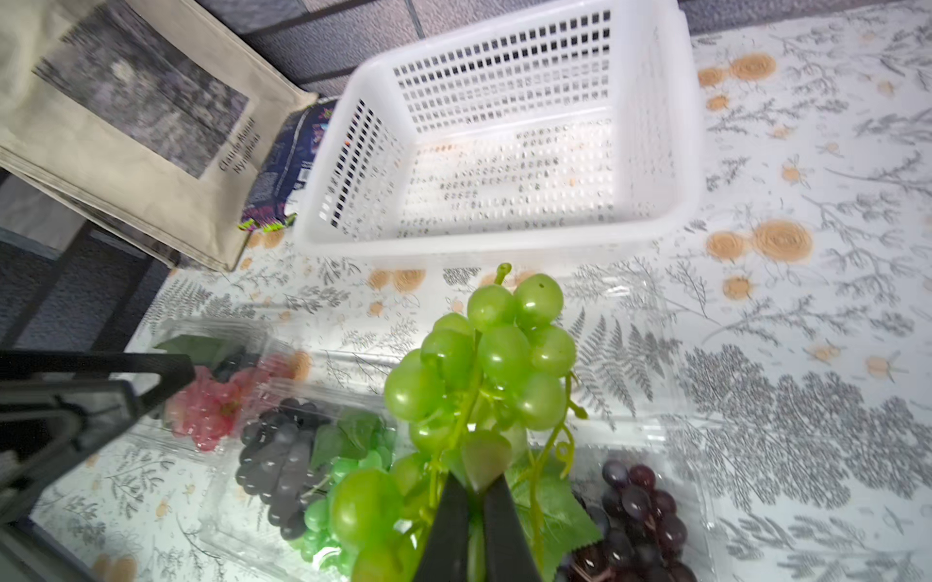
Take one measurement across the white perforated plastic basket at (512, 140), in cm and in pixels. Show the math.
True size ≈ 35.3 cm
Edges: (324, 137), (701, 126)
Size in the image = sqrt((701 - 324)^2 + (137 - 126)^2) = 377 px
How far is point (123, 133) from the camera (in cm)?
41.6
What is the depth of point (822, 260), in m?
0.263
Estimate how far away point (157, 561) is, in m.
0.344
